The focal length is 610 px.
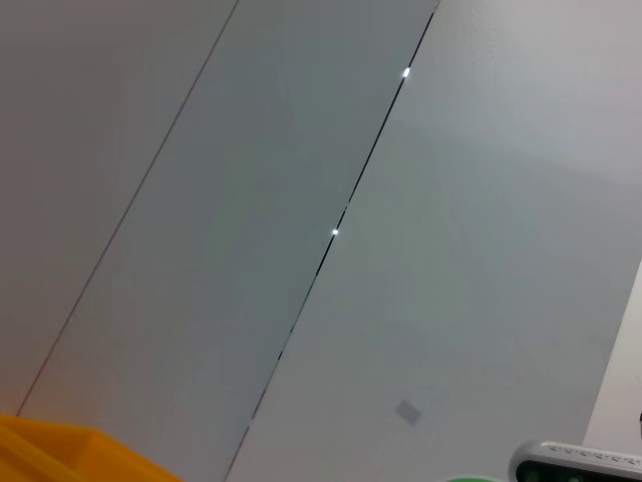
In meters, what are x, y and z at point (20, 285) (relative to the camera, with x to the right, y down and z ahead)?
(-0.219, 0.032, 0.460)

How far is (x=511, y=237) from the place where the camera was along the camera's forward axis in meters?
0.828

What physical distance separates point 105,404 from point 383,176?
0.513 metres

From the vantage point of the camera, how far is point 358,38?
0.799 m

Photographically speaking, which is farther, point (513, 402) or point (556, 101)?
point (556, 101)

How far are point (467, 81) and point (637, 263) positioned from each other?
1.159 feet

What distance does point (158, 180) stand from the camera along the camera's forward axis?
55.4cm

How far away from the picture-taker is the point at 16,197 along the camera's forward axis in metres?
0.435

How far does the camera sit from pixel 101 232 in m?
0.514

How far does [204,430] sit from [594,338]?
19.42 inches

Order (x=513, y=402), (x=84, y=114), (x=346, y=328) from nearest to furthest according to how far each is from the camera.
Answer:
(x=84, y=114), (x=513, y=402), (x=346, y=328)

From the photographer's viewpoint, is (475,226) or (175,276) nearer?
(175,276)

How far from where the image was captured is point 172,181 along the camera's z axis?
0.569 metres

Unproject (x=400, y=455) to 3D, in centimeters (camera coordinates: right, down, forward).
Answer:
(11.0, 27.0, 78.3)

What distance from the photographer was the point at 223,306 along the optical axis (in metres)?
0.707

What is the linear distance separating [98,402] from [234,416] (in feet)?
0.892

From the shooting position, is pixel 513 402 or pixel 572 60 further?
pixel 572 60

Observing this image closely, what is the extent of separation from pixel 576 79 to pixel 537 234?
0.783 ft

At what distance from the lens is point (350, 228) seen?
0.902m

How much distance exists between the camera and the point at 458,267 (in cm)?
83.6

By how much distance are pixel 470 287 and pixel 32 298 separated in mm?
552

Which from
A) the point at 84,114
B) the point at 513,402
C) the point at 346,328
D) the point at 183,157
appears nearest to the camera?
the point at 84,114

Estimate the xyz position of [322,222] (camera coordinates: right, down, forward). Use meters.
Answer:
(0.012, -0.029, 0.863)
